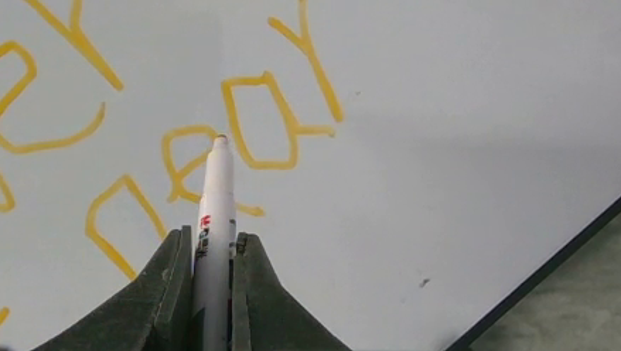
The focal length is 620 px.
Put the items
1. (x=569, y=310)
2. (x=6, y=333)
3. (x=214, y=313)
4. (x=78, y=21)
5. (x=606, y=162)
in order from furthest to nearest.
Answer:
(x=569, y=310) → (x=606, y=162) → (x=6, y=333) → (x=78, y=21) → (x=214, y=313)

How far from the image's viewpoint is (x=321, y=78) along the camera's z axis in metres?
0.263

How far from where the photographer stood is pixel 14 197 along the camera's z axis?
0.248 m

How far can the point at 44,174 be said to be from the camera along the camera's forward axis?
0.249m

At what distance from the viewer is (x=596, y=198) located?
30.2 cm

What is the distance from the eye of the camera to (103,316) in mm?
90

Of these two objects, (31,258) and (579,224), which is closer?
(31,258)

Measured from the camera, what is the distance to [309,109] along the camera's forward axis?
0.265 metres

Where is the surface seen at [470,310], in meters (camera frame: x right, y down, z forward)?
(0.075, 0.064, 0.302)

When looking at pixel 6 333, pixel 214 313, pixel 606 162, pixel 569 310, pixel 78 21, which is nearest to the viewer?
pixel 214 313

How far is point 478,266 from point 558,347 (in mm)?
71

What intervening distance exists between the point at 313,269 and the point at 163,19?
128mm

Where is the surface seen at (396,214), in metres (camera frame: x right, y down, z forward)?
(0.038, 0.017, 0.283)

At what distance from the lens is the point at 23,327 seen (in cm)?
26.1

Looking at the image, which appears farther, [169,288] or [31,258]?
[31,258]

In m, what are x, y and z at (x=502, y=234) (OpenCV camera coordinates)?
(0.088, 0.027, 0.296)

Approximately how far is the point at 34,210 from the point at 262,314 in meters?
0.194

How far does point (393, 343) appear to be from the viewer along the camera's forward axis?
298 mm

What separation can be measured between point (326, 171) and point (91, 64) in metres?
0.110

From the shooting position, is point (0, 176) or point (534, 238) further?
point (534, 238)

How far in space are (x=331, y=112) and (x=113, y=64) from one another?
9.4 cm

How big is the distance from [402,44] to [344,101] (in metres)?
0.034

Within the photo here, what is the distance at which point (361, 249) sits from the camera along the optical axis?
284mm
